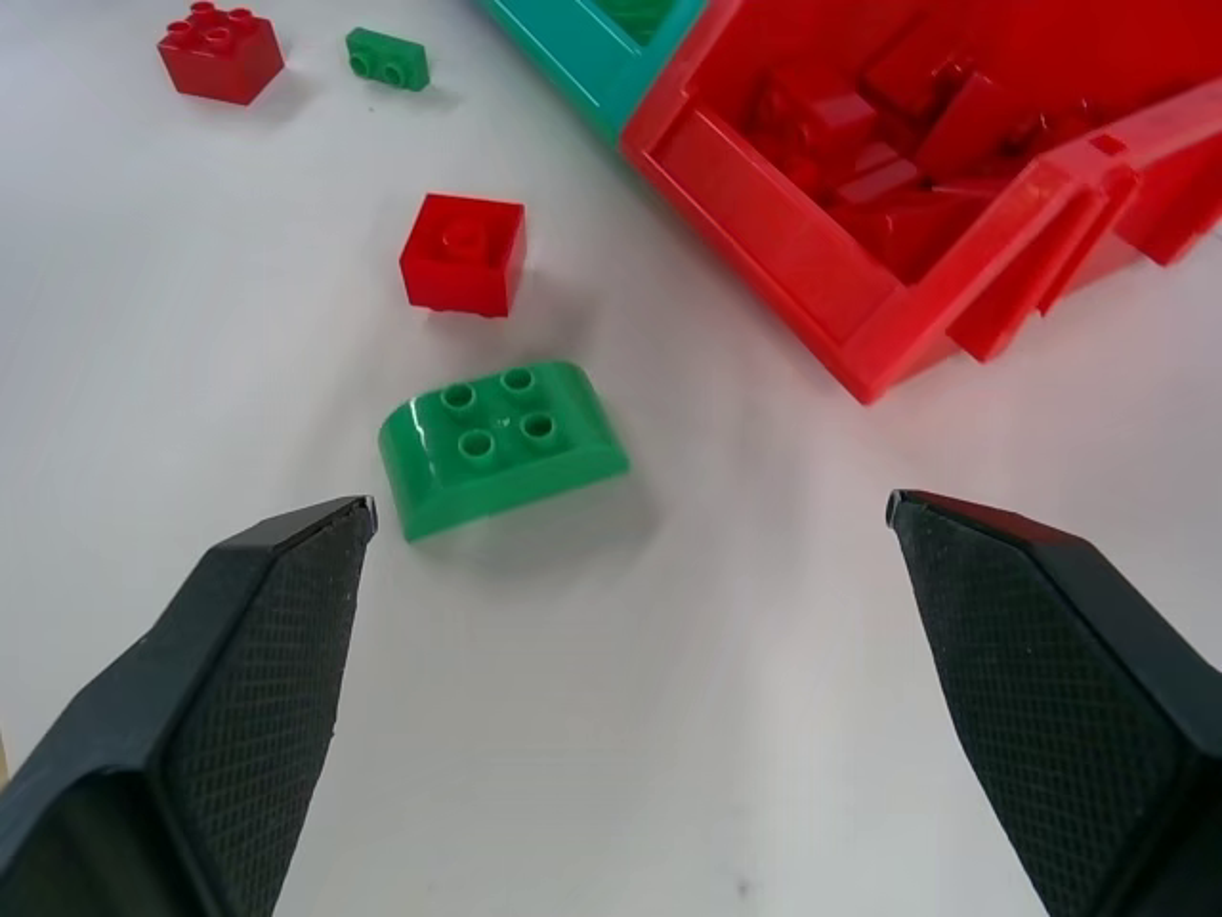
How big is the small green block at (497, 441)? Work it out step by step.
Actual size ≈ 5.7 cm
Endpoints: (390, 475), (601, 409)
Size in the image = sqrt((601 - 390)^2 + (475 - 409)^2) = 221 px
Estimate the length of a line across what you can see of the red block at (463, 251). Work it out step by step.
Actual size ≈ 3.5 cm
Endpoints: (457, 311), (470, 199)
Size in the image = sqrt((470 - 457)^2 + (311 - 199)^2) = 113 px
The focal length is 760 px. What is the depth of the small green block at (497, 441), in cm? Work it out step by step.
Distance from the camera = focal length * actual size / size in the image = 760 * 5.7 / 221 = 19.6 cm
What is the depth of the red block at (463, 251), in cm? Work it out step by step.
Distance from the camera = focal length * actual size / size in the image = 760 * 3.5 / 113 = 23.5 cm
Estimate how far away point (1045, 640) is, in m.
0.070
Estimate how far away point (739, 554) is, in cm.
19.6
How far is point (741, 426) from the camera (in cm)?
21.9
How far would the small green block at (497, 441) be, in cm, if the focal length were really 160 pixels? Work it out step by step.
Distance from the camera = focal length * actual size / size in the image = 160 * 5.7 / 221 = 4.1 cm
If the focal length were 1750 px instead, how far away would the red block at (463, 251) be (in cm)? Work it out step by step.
Distance from the camera = focal length * actual size / size in the image = 1750 * 3.5 / 113 = 54.2 cm
